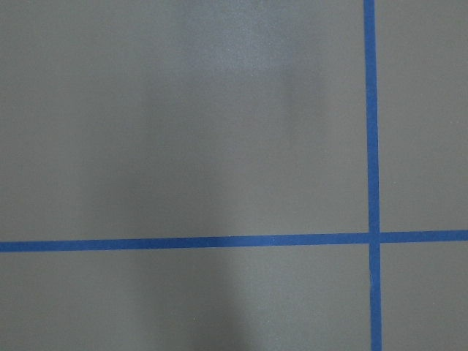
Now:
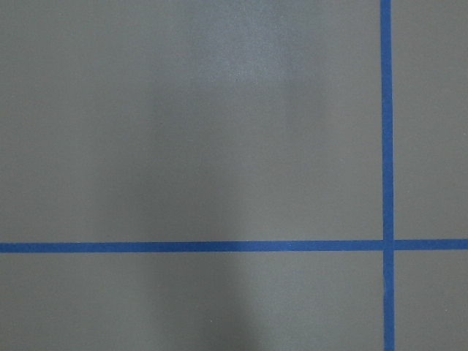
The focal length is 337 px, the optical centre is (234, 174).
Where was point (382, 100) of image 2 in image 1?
[367, 88]
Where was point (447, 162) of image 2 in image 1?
[433, 152]
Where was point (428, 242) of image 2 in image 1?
[415, 234]
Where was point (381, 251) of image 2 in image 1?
[367, 244]
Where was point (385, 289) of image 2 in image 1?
[372, 283]
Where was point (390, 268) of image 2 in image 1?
[376, 261]
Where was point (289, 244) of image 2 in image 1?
[272, 239]
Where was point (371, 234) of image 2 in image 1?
[357, 227]
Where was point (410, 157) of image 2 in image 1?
[396, 147]
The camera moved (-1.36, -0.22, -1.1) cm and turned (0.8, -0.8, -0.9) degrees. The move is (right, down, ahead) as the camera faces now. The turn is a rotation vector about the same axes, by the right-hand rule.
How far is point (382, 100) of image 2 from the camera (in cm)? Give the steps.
Match in image 1: (367, 88)
Lens distortion: small
Corrected for the turn = (367, 88) rotated by (-0.8, 0.8, 0.9) degrees = (373, 95)
Parallax in x = 373 - 382 = -9 px, too small to triangulate
Depth ~ 32.3 cm
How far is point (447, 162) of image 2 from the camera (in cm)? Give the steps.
Match in image 1: (433, 152)
Lens distortion: small
Corrected for the turn = (433, 152) rotated by (-0.8, 0.8, 0.9) degrees = (440, 160)
Parallax in x = 440 - 447 = -7 px, too small to triangulate
Depth ~ 32.0 cm
